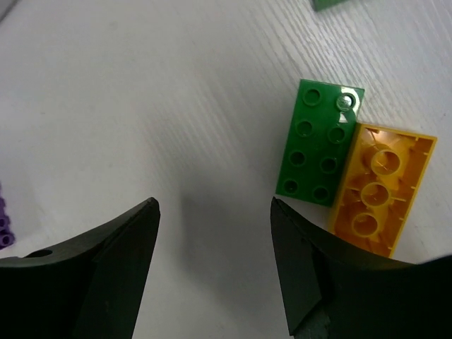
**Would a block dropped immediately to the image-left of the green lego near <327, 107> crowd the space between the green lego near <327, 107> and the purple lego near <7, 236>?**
yes

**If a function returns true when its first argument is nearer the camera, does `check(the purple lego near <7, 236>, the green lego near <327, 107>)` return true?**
no

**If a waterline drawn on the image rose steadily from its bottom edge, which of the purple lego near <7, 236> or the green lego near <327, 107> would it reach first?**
the purple lego

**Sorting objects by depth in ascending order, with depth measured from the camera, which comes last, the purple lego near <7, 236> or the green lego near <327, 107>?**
the purple lego

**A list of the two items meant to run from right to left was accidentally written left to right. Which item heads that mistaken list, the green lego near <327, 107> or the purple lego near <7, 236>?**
the purple lego

